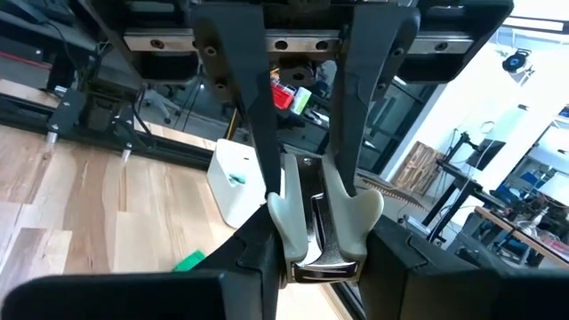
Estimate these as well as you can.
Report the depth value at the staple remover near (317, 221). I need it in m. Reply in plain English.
From where the picture was taken, the staple remover near (317, 221) is about 0.090 m away.
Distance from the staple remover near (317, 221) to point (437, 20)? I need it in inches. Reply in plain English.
The vector from point (437, 20) to the staple remover near (317, 221) has a length of 4.6 in.
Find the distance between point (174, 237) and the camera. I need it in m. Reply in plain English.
Measured from the camera, point (174, 237) is 0.397 m away.
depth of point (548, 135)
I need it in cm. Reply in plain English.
Point (548, 135) has a depth from the camera of 445.9 cm.
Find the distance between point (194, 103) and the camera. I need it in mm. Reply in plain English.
Relative to the camera, point (194, 103) sits at a depth of 3412 mm.
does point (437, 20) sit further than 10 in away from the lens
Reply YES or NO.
NO
